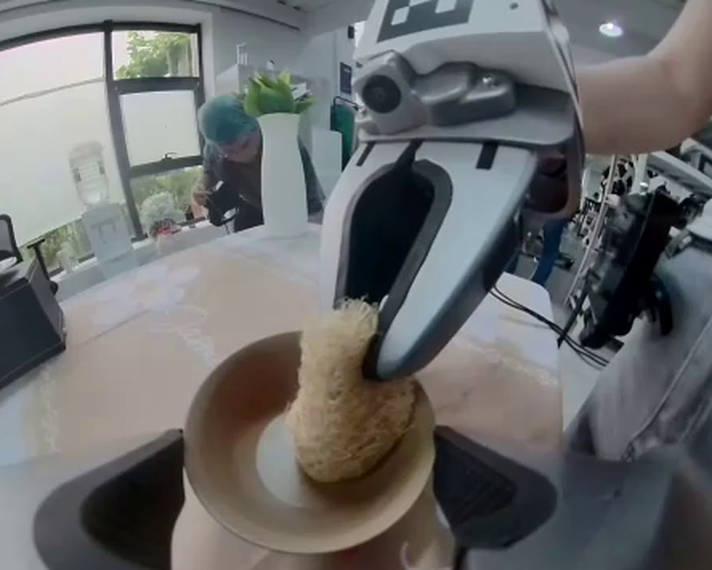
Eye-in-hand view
Prompt: closest to cam between the tan bowl at x=236, y=458 and the surface at x=201, y=238?
Response: the tan bowl at x=236, y=458

Prompt: dist the tan bowl at x=236, y=458 to the surface at x=127, y=222? Roughly is fine.
Response: around 264 centimeters

Prompt: I want the one farther from the camera, the surface at x=148, y=432 or the surface at x=127, y=222.
Response: the surface at x=127, y=222

Prompt: So how much further back is the surface at x=182, y=204 than the surface at x=262, y=283, then? Roughly is fine.
Response: around 175 centimeters

